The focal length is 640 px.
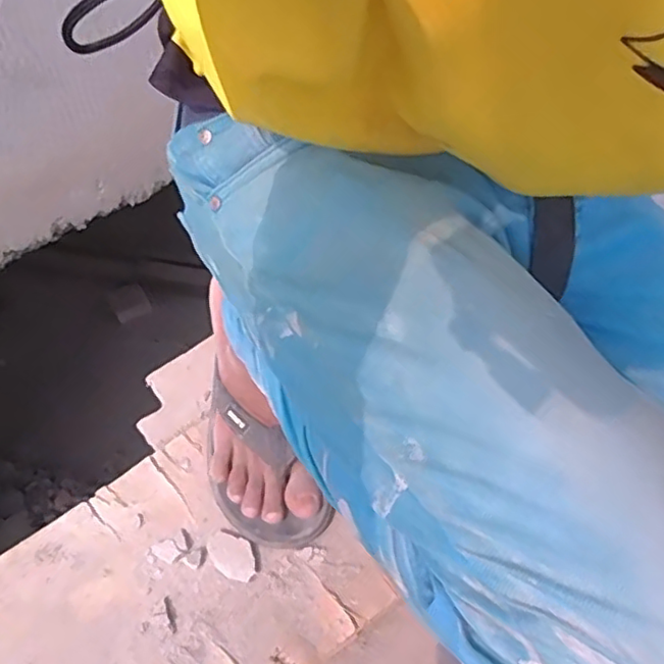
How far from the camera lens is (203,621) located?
0.53 meters

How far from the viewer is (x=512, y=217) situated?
37.2 cm

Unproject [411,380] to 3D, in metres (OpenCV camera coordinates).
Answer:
(0.033, 0.021, 0.269)

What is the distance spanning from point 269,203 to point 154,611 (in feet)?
1.25

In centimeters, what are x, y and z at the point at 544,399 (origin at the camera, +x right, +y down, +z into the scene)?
(8.2, 2.6, 24.9)

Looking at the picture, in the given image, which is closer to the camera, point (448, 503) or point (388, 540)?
point (448, 503)

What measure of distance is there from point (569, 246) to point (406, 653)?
14.52 inches

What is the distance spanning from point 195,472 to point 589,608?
440 millimetres

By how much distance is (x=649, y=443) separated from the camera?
245mm

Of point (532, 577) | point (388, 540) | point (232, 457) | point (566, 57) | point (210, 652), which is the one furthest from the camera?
point (232, 457)

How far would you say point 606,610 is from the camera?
0.713 ft

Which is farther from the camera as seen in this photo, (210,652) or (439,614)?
(210,652)

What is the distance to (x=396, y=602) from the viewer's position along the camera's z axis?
546 mm

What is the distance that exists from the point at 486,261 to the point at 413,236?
1.36 inches

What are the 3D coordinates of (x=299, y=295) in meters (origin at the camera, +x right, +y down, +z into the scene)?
(-0.016, -0.018, 0.316)

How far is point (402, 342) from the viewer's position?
275 mm

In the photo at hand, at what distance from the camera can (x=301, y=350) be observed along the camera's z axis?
1.052ft

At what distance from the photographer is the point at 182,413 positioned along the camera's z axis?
0.64 metres

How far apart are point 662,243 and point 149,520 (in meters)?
0.47

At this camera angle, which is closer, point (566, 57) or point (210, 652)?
point (566, 57)

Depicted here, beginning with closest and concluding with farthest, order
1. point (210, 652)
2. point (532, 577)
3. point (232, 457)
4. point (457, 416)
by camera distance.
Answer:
point (532, 577) → point (457, 416) → point (210, 652) → point (232, 457)

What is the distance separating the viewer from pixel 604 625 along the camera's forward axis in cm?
21.7

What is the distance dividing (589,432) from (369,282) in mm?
111
